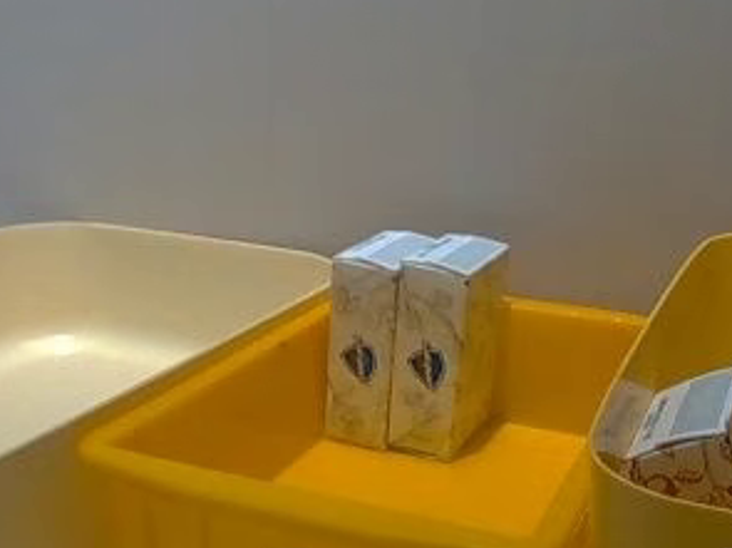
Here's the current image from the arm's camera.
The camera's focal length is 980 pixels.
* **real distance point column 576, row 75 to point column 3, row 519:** 33.3 centimeters
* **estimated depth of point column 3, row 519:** 33.9 centimeters
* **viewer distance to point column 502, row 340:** 50.9 centimeters
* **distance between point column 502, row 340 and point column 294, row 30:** 20.5 centimeters
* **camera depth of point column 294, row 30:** 55.7 centimeters
